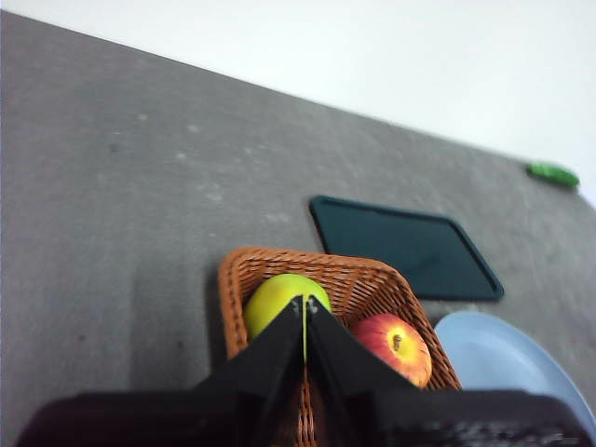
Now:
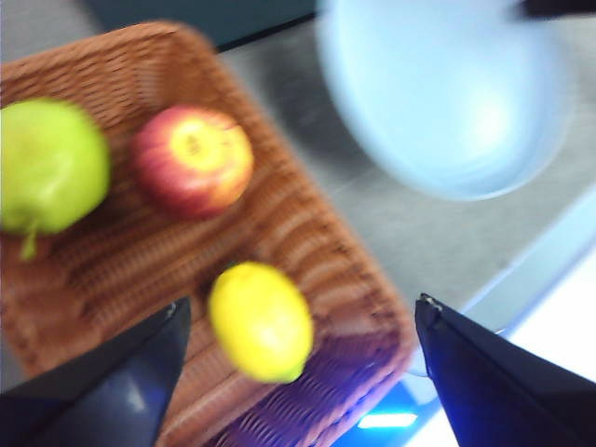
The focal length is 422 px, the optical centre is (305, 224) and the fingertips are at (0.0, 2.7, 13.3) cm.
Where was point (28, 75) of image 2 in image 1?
[300, 262]
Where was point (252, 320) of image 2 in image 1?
out of view
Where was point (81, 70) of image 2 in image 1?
[326, 271]
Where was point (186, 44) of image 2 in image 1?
[399, 281]
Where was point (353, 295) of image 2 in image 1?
out of view
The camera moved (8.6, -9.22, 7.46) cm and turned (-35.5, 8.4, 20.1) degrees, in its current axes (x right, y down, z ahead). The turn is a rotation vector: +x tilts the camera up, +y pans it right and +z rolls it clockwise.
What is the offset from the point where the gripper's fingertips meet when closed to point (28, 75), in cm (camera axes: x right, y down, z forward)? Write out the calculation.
Same point in image 1: (300, 262)
Lens distortion: small
With the camera's turn undone = (300, 262) rotated by (35.5, -8.4, -20.1) degrees = (195, -7)
Shift in x = 195 - 28 = 167 px
Pixels from centre = 195 - 305 = -110 px
Depth = (focal length * move right - pixels from centre * move ahead) / shift = (422 * 8.6 - (-110) * 7.46) / 167 = (3629.2 - (-820.6)) / 167 = 4449.8 / 167 = 26.6 cm
Right of the camera = (x - centre x) * depth / focal length = (28 - 305) * 26.6 / 422 = -17.5 cm
Down from the camera = (y - centre y) * depth / focal length = (75 - 224) * 26.6 / 422 = -9.4 cm
From the fingertips = (right, down, depth) - fingertips = (-17.5, -9.4, 26.6) - (0.0, 2.7, 13.3) = (-17.5, -12.1, 13.3) cm
If I closed now, would that point be between the fingertips? no
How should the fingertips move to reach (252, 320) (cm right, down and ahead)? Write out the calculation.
Same point in image 1: out of view, so can't triangulate
Depth ~ 25.0 cm
Right of the camera = (x - centre x) * depth / focal length = (252 - 305) * 25.0 / 422 = -3.1 cm
Down from the camera = (y - centre y) * depth / focal length = (320 - 224) * 25.0 / 422 = 5.7 cm
From the fingertips = (right, down, depth) - fingertips = (-3.1, 5.7, 25.0) - (0.0, 2.7, 13.3) = (-3.1, 3.0, 11.7) cm
If I closed now, would that point be between the fingertips? no
